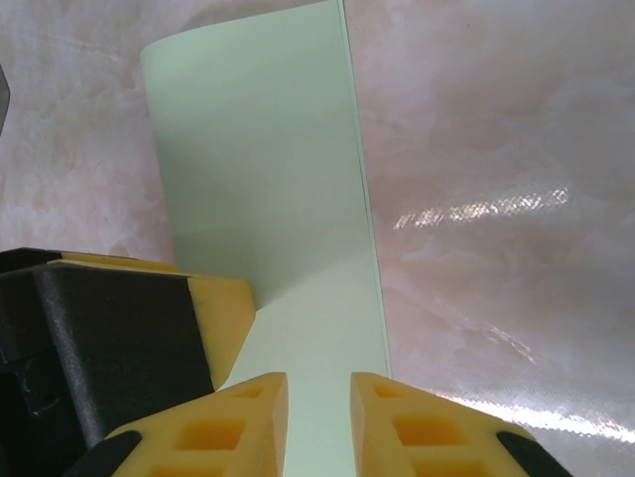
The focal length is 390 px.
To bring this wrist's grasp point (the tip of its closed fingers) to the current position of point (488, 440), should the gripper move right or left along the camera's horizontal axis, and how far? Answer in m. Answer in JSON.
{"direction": "right", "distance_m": 0.026}

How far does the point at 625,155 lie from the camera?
97 mm

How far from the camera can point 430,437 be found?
71 millimetres

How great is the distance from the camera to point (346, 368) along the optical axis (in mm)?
155

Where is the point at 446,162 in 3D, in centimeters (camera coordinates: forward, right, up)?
(12.2, 4.1, 2.5)

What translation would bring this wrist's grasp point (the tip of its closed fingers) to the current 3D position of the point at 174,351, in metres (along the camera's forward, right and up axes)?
(0.014, -0.040, 0.006)

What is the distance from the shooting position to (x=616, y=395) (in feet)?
0.345

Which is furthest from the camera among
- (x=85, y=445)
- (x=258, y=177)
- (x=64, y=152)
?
(x=64, y=152)

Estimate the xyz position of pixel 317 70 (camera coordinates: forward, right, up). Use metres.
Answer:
(0.144, 0.000, 0.064)

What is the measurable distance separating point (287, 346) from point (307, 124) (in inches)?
3.69

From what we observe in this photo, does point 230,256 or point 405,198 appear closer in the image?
point 405,198

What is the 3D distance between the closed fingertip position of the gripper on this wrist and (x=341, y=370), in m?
0.066

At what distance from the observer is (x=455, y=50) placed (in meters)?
0.116

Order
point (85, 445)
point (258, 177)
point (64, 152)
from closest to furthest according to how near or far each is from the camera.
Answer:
point (85, 445), point (258, 177), point (64, 152)

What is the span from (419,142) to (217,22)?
0.352ft

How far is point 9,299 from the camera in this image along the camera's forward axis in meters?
0.091

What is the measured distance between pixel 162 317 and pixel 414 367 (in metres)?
0.086

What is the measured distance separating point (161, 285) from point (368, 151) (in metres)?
0.081

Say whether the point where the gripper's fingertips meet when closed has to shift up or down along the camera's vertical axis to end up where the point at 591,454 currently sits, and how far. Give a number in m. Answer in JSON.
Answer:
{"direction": "down", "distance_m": 0.025}

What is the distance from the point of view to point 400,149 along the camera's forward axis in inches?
5.14

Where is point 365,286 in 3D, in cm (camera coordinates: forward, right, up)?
(14.5, 1.8, -1.6)

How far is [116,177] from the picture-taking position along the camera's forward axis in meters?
0.227

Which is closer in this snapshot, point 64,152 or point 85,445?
point 85,445

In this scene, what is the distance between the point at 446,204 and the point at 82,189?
0.234 m

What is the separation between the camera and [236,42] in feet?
0.536

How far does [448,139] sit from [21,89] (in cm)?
31.5
